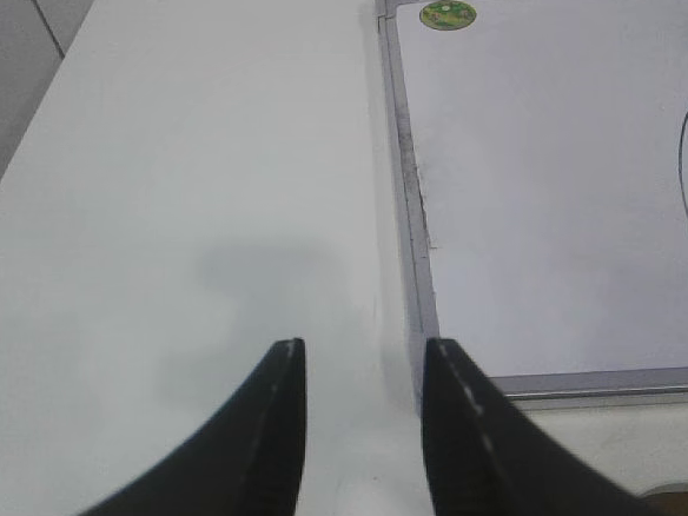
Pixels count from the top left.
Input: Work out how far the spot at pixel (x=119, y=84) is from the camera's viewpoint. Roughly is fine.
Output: Around 0.56 meters
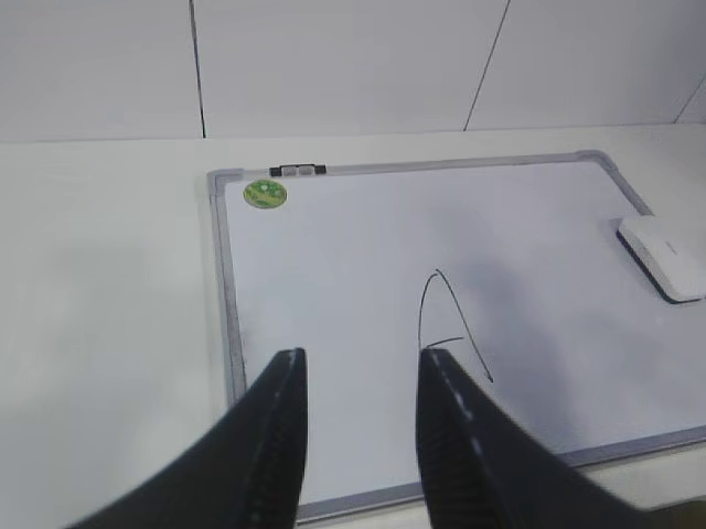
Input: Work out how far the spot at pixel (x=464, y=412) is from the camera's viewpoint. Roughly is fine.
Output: Around 0.09 meters
